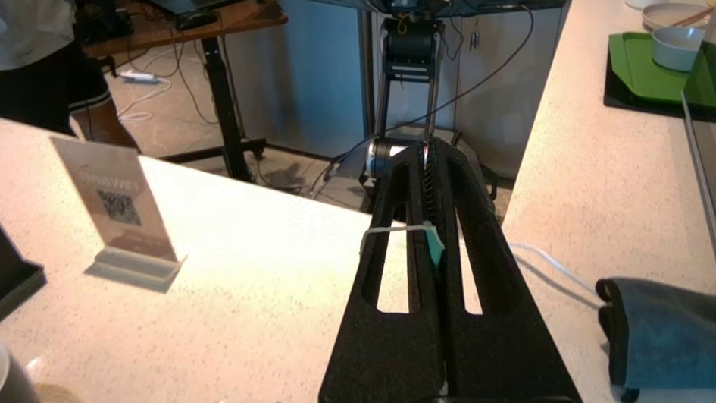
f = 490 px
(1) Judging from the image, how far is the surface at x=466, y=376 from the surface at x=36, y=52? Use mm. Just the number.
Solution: 1328
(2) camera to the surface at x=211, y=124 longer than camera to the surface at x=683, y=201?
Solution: Yes
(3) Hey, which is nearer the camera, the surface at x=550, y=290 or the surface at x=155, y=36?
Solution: surface at x=550, y=290
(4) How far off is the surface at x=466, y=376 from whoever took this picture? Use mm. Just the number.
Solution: 70
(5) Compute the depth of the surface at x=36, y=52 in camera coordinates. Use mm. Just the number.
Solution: 1119
